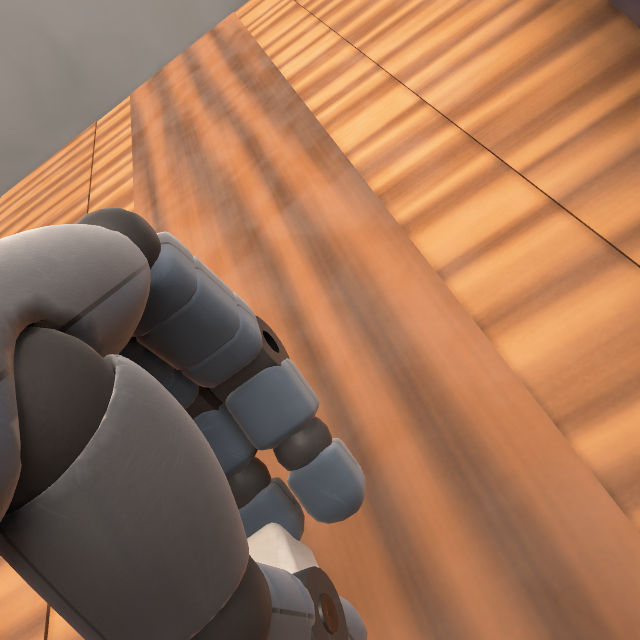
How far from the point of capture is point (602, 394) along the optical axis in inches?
7.96

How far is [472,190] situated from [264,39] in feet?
1.45

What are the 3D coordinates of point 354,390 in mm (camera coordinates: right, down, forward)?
(15, 31, 261)

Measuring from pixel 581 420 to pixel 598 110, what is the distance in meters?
0.17

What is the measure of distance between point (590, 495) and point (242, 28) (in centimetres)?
69.0

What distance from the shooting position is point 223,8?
7.655ft

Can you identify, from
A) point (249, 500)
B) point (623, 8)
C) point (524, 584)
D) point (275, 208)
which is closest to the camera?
point (249, 500)

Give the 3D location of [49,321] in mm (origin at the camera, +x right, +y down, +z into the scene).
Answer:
(-35, 0, 76)

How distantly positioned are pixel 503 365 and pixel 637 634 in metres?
0.10

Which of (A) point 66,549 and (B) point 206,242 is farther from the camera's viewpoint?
(B) point 206,242

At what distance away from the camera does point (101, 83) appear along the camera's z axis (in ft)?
7.81

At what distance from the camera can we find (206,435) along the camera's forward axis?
139 mm

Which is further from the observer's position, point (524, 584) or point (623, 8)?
point (623, 8)

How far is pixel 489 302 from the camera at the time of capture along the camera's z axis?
253 mm

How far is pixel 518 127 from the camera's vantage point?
0.31m

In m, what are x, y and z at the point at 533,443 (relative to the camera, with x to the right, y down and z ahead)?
(0.074, 0.043, 0.202)

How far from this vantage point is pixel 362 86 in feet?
1.46

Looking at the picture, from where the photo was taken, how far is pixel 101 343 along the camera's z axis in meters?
0.09

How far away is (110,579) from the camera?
6.9 cm

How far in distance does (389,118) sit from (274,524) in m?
0.32

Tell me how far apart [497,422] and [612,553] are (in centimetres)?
5.7

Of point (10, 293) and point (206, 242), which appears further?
point (206, 242)

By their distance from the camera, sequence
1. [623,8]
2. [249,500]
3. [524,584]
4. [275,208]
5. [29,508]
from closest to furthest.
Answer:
1. [29,508]
2. [249,500]
3. [524,584]
4. [623,8]
5. [275,208]
